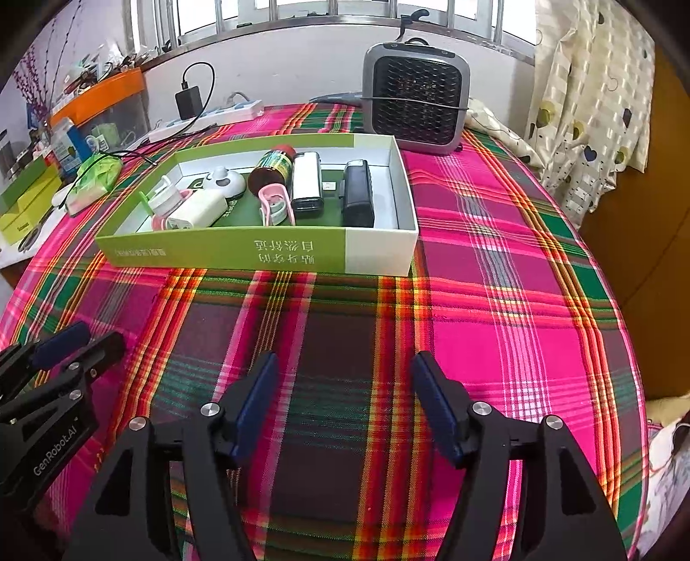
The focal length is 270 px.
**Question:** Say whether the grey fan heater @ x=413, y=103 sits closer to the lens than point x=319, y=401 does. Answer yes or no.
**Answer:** no

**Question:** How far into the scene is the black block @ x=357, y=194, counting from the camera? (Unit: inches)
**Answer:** 6.4 inches.

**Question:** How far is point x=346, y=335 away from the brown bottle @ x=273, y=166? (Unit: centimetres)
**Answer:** Close to 14.0 centimetres.

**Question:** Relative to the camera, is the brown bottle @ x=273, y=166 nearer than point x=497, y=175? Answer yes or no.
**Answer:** yes

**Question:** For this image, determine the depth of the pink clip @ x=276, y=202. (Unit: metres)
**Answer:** The pink clip @ x=276, y=202 sits about 0.176 metres away.

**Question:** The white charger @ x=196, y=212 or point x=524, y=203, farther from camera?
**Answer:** That's point x=524, y=203.

